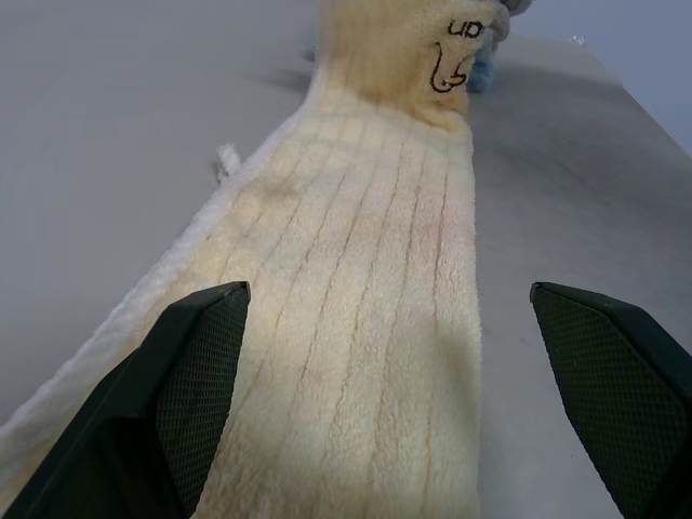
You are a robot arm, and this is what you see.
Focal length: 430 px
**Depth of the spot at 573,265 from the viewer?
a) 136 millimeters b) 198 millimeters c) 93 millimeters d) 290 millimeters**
b

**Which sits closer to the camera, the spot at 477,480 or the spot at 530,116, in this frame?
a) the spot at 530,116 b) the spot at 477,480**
b

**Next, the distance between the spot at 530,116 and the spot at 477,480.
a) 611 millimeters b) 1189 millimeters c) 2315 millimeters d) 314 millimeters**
d

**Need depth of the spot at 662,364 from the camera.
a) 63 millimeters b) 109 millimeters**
a

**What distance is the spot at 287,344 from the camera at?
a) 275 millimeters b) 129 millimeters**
b

